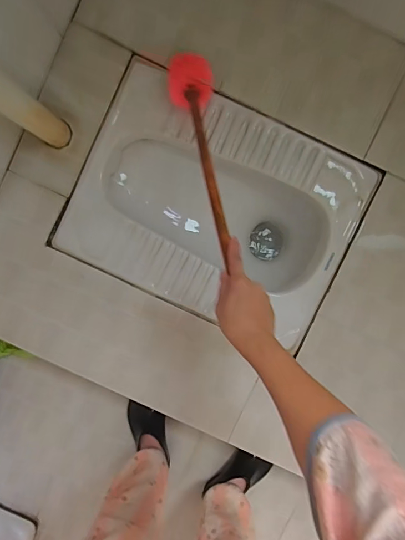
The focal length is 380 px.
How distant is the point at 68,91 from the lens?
708mm

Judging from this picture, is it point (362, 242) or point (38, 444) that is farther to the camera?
point (38, 444)

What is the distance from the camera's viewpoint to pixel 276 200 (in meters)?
0.852

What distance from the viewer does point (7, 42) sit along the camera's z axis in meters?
0.568

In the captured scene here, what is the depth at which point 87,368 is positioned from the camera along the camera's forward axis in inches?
28.76

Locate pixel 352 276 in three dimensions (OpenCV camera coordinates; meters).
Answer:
(0.286, 0.012, 0.725)

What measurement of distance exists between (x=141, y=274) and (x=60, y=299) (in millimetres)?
163

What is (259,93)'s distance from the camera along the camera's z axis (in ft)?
2.341

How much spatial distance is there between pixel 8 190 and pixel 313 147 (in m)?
0.581

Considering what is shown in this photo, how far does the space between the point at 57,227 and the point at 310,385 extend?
55.9 cm

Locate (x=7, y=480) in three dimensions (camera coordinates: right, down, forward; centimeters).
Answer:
(-50.3, 54.5, 97.9)

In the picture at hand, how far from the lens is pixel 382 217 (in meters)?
0.718

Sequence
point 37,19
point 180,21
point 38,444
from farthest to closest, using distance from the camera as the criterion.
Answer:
point 38,444
point 180,21
point 37,19

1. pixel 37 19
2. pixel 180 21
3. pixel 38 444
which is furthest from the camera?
pixel 38 444

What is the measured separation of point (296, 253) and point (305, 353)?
0.699ft

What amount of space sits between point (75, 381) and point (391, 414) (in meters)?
0.733

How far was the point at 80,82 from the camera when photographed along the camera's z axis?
0.708 meters

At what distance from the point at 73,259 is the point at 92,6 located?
0.467 m

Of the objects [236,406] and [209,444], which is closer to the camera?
[236,406]

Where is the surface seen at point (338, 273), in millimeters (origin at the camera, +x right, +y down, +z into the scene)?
(262, 6, 730)

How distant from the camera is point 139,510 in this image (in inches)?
28.27

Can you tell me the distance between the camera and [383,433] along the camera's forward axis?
28.73 inches
